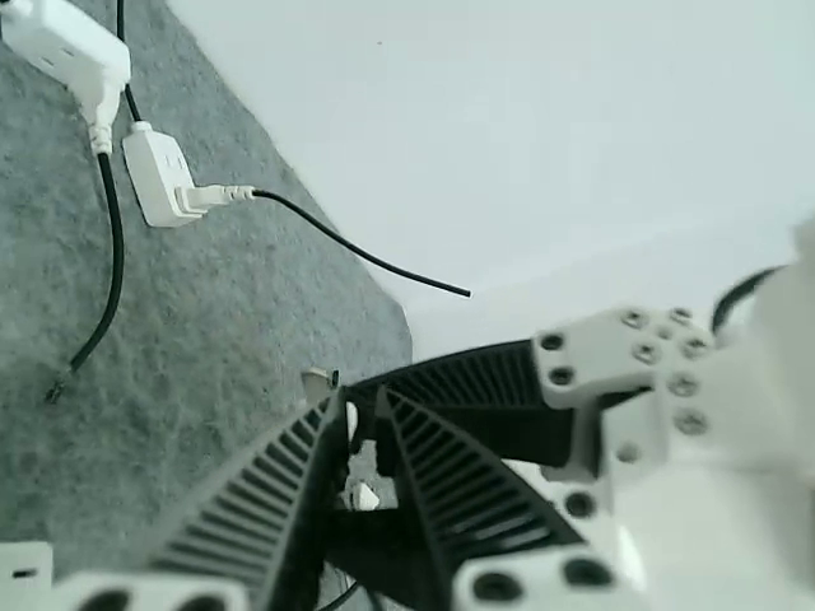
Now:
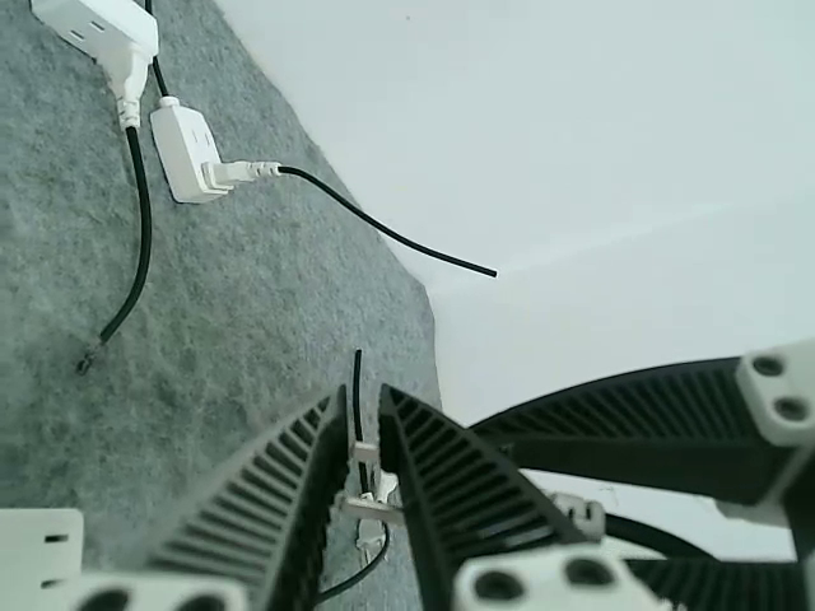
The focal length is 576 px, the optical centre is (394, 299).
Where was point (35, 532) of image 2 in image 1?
[4, 567]
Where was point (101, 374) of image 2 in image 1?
[71, 403]
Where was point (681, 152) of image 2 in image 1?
[647, 171]
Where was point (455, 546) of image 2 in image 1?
on the gripper
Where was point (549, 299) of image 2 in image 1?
[524, 317]
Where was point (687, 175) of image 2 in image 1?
[653, 193]
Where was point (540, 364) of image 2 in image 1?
hidden
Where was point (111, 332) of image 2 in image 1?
[82, 359]
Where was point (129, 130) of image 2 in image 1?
[101, 156]
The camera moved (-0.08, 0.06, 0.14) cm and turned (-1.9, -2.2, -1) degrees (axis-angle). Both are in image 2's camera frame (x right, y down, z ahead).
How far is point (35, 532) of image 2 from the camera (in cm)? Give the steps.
In image 1: (4, 567)
Lens distortion: small
Without the rotation = (4, 567) rotated by (1.9, 2.2, 1) degrees = (36, 532)
Parallax in x = 36 − 35 = 1 px, too small to triangulate
Depth ≈ 16.8 cm
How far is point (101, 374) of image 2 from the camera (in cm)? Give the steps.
In image 1: (71, 403)
Lens distortion: small
Without the rotation = (71, 403) rotated by (1.9, 2.2, 1) degrees = (100, 376)
Parallax in y = 376 − 374 = 2 px, too small to triangulate
Depth ≈ 20.8 cm
